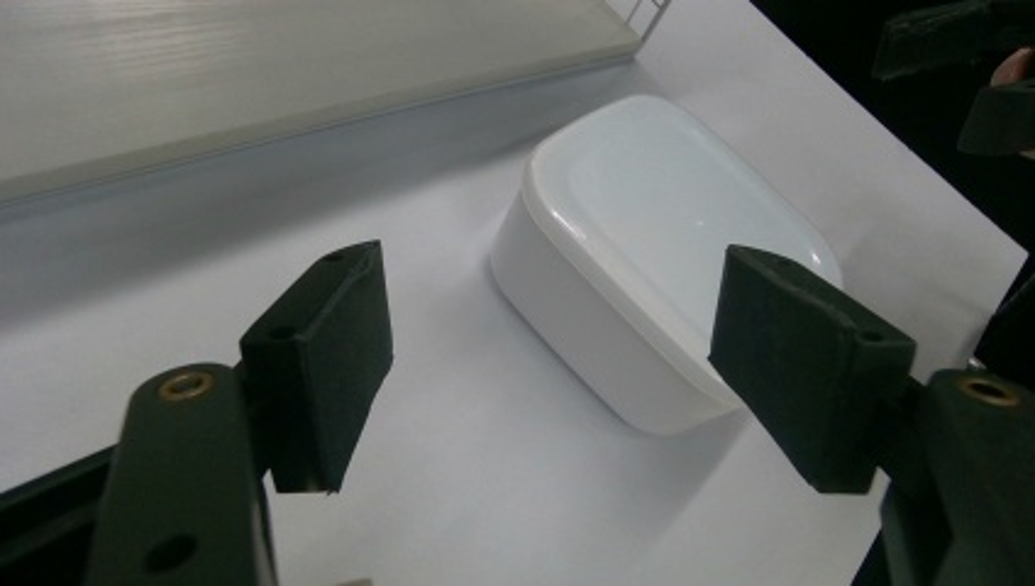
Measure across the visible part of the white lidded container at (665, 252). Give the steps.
Physical size ≈ 12.0 cm
Edge pixels: (562, 359), (745, 163)
Size in the image = √((745 − 562)² + (359 − 163)²) = 268 px
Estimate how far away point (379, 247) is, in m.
0.108
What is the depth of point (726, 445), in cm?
23.8
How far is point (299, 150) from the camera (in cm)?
23.5
